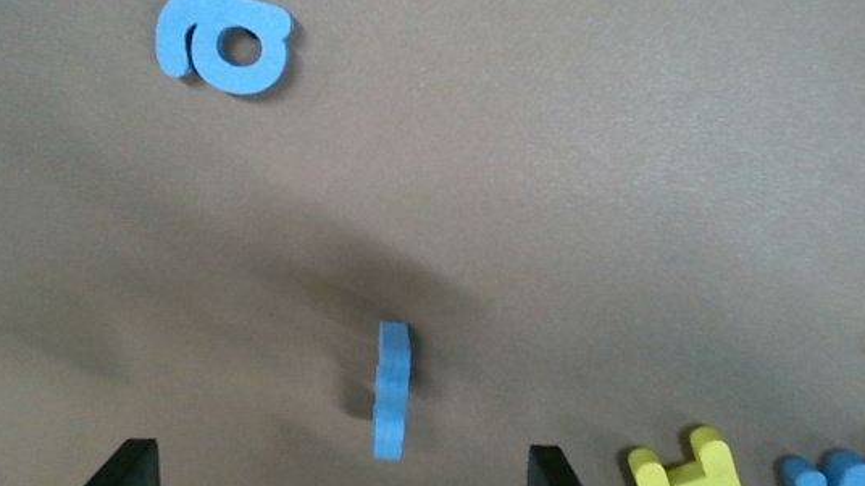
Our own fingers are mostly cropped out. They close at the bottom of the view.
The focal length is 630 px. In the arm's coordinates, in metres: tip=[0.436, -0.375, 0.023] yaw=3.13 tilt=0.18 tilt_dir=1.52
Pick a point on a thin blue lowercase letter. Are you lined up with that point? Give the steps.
Thin blue lowercase letter: at (394, 391)
Where the gripper would land: (351, 409)
Gap right in the image ≈ 0.013 m
Gap up in the image ≈ 0.019 m
Image right, in the arm's axes = (cos(yaw), sin(yaw)) = (cos(3.13), sin(3.13)) = (-1.000, 0.012)
Image up, in the arm's axes = (-sin(yaw), cos(yaw)) = (-0.012, -1.000)
Move = gap right × image right + gap up × image up = 0.013 × (-1.000, 0.012) + 0.019 × (-0.012, -1.000) = (-0.013, -0.019) m
Goal = tip + move = (0.436, -0.375) + (-0.013, -0.019) = (0.423, -0.394) m
Distance to move = √((-0.013)² + (-0.019)²) = 0.023 m
Lined up (within 0.02 m)? 0.023 ≥ 0.02, so no
